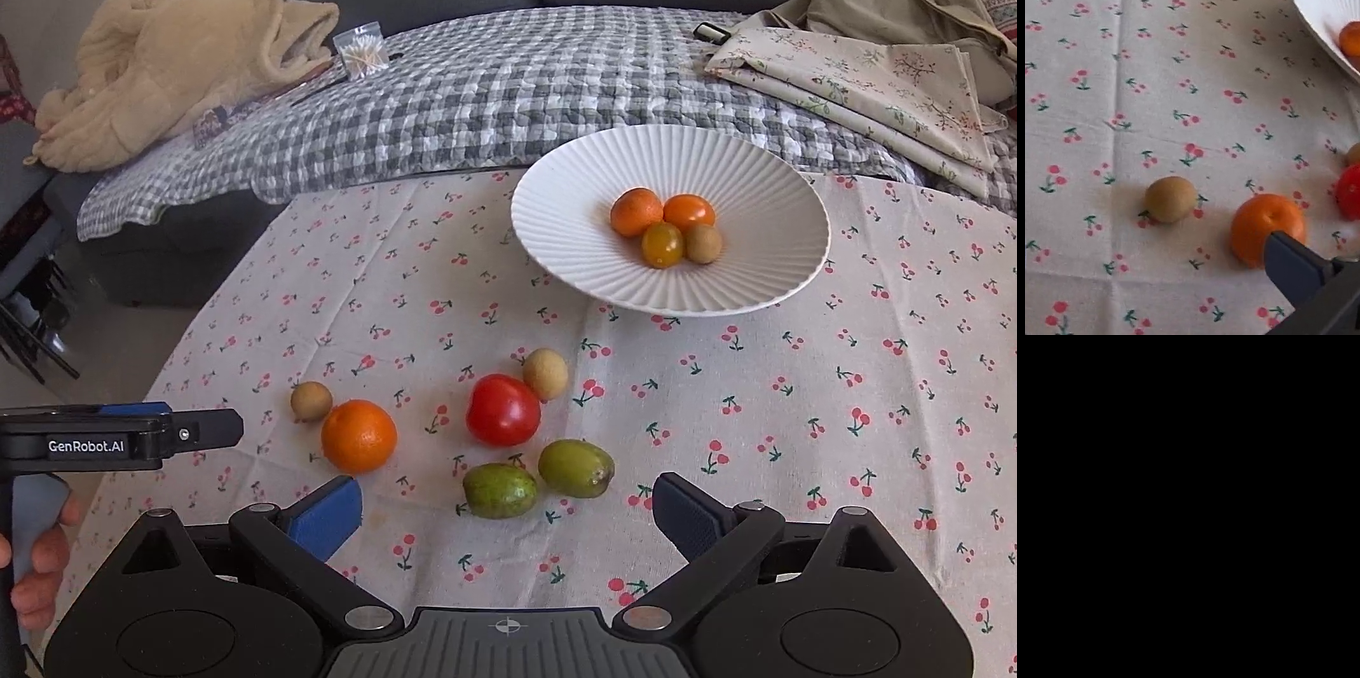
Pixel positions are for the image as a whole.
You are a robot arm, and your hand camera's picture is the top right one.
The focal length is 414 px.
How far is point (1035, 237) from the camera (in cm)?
20.7
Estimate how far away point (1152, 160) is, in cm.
25.2
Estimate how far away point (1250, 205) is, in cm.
21.3
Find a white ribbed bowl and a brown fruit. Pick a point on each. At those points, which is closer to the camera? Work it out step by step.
White ribbed bowl: at (1323, 4), depth: about 37.1 cm
Brown fruit: at (1171, 199), depth: about 21.7 cm
Compare the depths: 21.7 < 37.1
Closer to the camera: brown fruit
